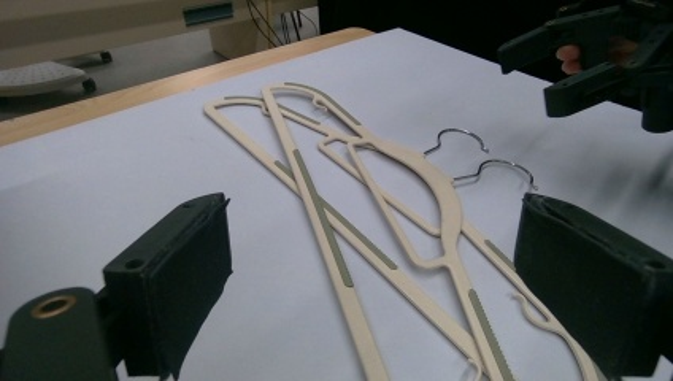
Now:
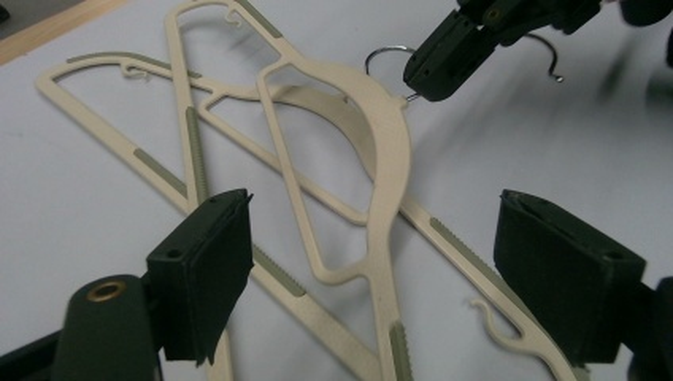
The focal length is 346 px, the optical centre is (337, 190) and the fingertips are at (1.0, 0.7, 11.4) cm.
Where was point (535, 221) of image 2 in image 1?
[563, 226]
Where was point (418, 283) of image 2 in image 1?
[475, 277]
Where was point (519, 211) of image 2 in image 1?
[544, 216]
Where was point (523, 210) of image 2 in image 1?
[548, 214]
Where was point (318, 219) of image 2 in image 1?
[406, 227]
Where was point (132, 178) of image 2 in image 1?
[273, 178]
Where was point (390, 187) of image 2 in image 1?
[452, 216]
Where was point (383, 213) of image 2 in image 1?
[450, 231]
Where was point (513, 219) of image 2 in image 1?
[537, 223]
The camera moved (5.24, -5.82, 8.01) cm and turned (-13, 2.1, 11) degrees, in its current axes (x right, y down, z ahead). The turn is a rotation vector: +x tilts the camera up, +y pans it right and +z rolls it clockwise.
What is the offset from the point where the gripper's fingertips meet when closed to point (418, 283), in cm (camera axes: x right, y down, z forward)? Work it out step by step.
Match in image 1: (475, 277)
Lens distortion: small
Without the rotation = (475, 277) rotated by (13, -2.1, -11) degrees = (464, 171)
Shift in y = 171 - 283 = -112 px
Pixels from centre = 171 - 190 = -19 px
Depth = (focal length * move down - pixels from centre * move ahead) / shift = (346 * (-5.82) - (-19) * 8.01) / (-112) = (-2013.72 - (-152.19)) / (-112) = -1861.53 / (-112) = 16.6 cm
Right of the camera = (x - centre x) * depth / focal length = (418 - 337) * 16.6 / 346 = 3.9 cm
Down from the camera = (y - centre y) * depth / focal length = (283 - 190) * 16.6 / 346 = 4.5 cm
From the fingertips = (right, down, depth) - fingertips = (3.9, 4.5, 16.6) - (1.0, 0.7, 11.4) = (2.9, 3.8, 5.2) cm
If I closed now, would that point be between the fingertips? no
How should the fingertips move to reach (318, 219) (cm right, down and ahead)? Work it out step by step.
Match in image 1: (406, 227)
Lens distortion: small
Without the rotation = (406, 227) rotated by (13, -2.1, -11) degrees = (392, 136)
Shift in y = 136 - 219 = -83 px
Pixels from centre = 136 - 190 = -54 px
Depth = (focal length * move down - pixels from centre * move ahead) / shift = (346 * (-5.82) - (-54) * 8.01) / (-83) = (-2013.72 - (-432.54)) / (-83) = -1581.18 / (-83) = 19.1 cm
Right of the camera = (x - centre x) * depth / focal length = (318 - 337) * 19.1 / 346 = -1.0 cm
Down from the camera = (y - centre y) * depth / focal length = (219 - 190) * 19.1 / 346 = 1.6 cm
From the fingertips = (right, down, depth) - fingertips = (-1.0, 1.6, 19.1) - (1.0, 0.7, 11.4) = (-2.0, 0.9, 7.7) cm
If I closed now, would that point be between the fingertips? no
